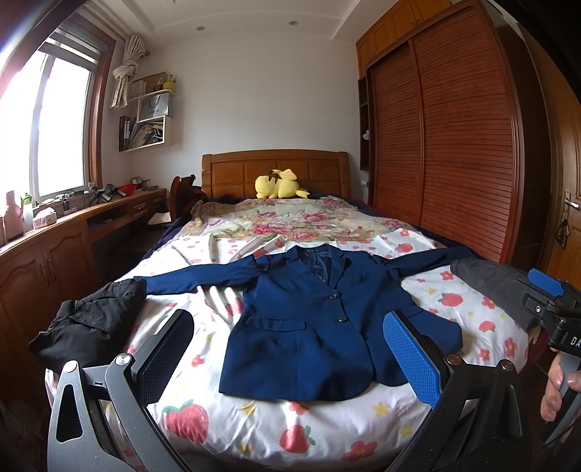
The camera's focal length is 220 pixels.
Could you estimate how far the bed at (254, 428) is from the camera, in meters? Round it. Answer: 0.22 meters
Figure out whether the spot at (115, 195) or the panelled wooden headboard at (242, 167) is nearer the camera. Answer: The spot at (115, 195)
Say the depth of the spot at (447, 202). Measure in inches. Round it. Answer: 38 inches
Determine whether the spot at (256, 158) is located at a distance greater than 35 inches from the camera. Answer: Yep
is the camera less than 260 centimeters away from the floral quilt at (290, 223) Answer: Yep
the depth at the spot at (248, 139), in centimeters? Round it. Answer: 193 centimeters
